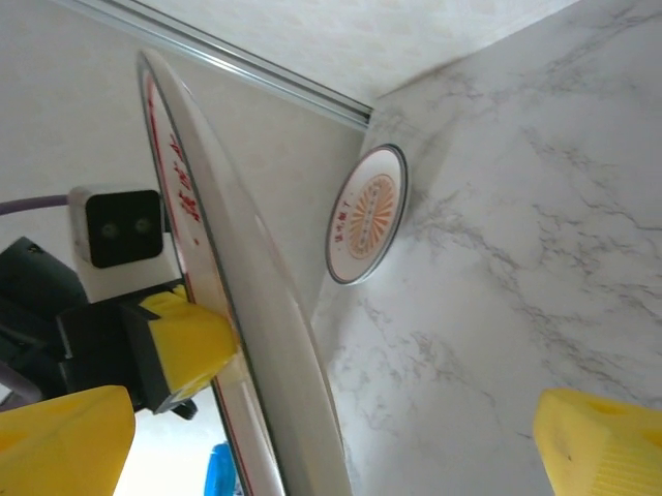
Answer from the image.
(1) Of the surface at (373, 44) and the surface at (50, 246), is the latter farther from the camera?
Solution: yes
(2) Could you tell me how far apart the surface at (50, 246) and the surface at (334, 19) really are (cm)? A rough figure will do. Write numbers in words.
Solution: fifty-one centimetres
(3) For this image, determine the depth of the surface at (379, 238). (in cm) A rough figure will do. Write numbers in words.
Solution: fifty-three centimetres
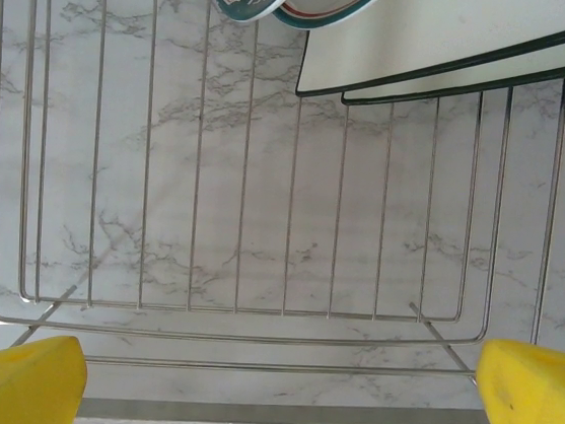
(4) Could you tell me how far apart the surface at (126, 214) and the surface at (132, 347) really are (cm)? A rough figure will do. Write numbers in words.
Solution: nine centimetres
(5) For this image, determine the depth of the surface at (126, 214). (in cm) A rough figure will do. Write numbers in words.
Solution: twenty-seven centimetres
